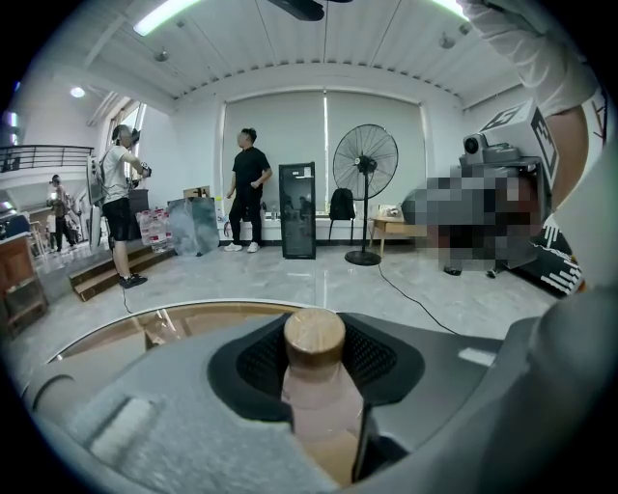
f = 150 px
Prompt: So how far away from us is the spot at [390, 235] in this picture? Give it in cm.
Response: 206.2 cm.

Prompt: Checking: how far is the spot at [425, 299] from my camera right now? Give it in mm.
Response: 835 mm.

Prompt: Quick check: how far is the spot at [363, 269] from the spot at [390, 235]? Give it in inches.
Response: 42.7 in.

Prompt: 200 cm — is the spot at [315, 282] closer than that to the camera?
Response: Yep.

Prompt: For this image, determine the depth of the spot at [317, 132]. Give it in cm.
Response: 181.7 cm.

